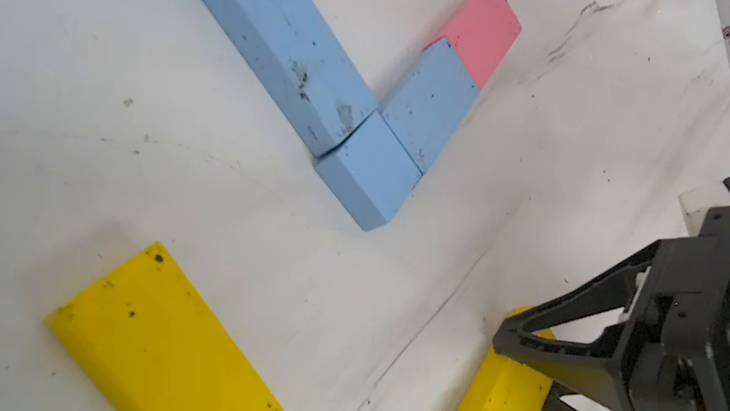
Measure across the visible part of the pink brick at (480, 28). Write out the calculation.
True size ≈ 3.4 cm
Endpoints: (457, 8), (508, 52)
Apparent size = sqrt((508 - 457)^2 + (52 - 8)^2) = 67 px
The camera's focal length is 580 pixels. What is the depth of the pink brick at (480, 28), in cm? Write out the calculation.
Depth = focal length * true size / apparent size = 580 * 3.4 / 67 = 29.4 cm
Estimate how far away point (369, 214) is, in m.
0.211
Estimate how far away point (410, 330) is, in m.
0.227
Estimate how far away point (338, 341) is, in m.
0.202
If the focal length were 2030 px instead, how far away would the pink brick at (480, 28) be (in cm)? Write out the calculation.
Depth = focal length * true size / apparent size = 2030 * 3.4 / 67 = 103.0 cm
